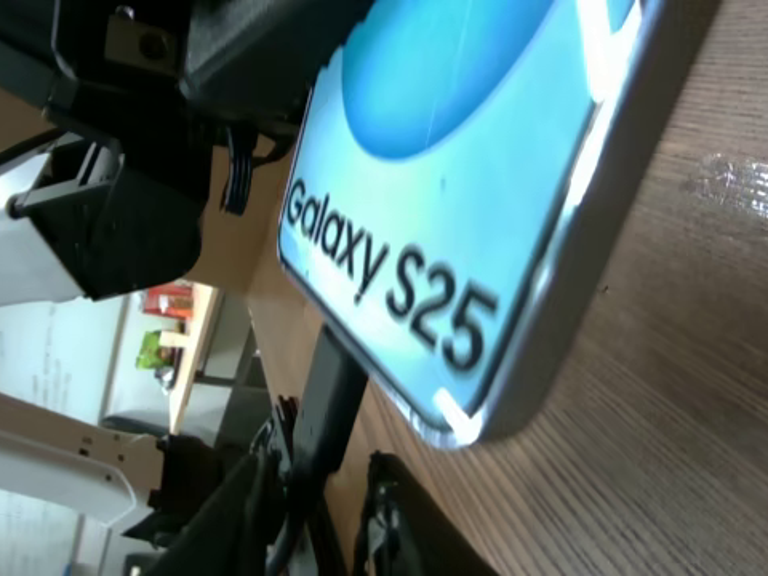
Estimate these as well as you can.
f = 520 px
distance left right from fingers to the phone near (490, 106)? right by 0.7 in
